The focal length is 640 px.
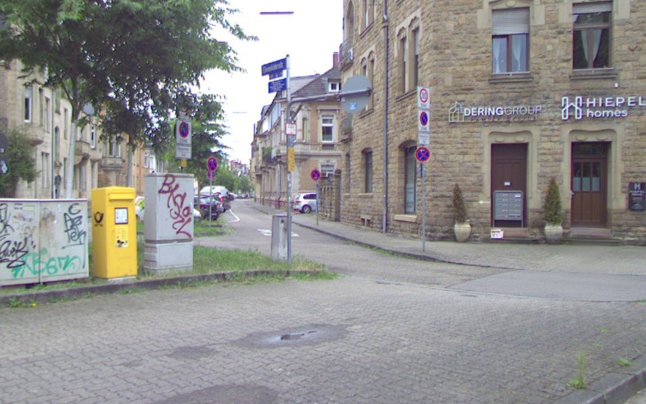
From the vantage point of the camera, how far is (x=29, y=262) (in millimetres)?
7420

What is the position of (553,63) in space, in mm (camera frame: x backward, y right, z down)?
(-21176, 6892, -4085)

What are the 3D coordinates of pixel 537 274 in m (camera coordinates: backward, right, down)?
(-13.89, 4.19, 1.39)

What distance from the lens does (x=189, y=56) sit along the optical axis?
34.5ft

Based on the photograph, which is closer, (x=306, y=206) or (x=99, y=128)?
(x=99, y=128)

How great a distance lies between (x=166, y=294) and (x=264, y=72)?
4.95 metres

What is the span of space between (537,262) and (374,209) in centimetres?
1196

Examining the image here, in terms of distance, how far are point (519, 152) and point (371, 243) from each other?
17.8 feet

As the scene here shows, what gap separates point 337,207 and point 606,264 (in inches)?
843

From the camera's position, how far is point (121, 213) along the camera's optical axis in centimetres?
862

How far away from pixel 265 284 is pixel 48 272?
3.13m

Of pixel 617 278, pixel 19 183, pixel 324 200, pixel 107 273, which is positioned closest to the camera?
pixel 107 273

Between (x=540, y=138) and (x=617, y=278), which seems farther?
(x=540, y=138)

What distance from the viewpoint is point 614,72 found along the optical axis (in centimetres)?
2094

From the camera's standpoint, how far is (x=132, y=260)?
10.6 m

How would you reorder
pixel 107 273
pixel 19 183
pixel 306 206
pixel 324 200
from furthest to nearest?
pixel 306 206, pixel 324 200, pixel 19 183, pixel 107 273

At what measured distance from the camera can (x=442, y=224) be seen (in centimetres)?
2171

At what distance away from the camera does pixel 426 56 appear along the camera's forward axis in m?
22.3

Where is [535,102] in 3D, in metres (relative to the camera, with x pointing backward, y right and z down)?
(-21.24, 6.37, -2.95)

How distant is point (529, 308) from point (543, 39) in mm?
14615

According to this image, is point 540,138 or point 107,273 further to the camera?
point 540,138

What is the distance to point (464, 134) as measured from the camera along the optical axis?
21.6 meters

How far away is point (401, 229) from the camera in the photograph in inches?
987
